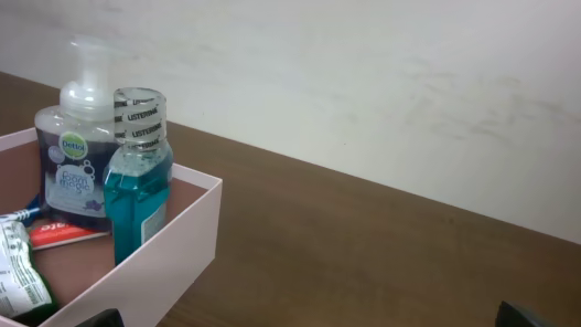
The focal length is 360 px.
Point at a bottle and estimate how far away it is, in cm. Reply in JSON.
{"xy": [139, 169], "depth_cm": 23.1}
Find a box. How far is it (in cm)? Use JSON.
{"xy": [139, 287], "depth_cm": 24.0}
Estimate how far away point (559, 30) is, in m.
0.470
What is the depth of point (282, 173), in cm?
57.9
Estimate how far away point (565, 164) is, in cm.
53.7
